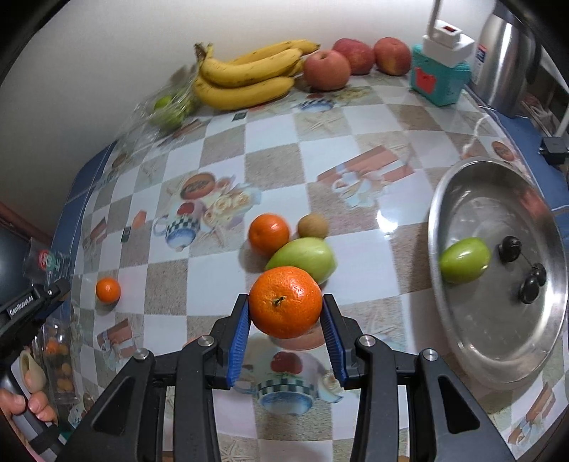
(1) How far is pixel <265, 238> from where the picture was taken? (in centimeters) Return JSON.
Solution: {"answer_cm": 17.6}
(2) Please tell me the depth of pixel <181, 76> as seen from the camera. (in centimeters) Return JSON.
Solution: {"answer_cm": 32.7}
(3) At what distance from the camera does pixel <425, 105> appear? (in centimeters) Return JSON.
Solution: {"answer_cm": 22.7}
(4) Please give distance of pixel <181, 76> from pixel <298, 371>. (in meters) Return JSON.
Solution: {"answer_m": 0.547}
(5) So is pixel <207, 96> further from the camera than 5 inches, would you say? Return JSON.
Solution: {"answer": true}
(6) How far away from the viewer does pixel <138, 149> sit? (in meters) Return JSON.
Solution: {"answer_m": 0.344}
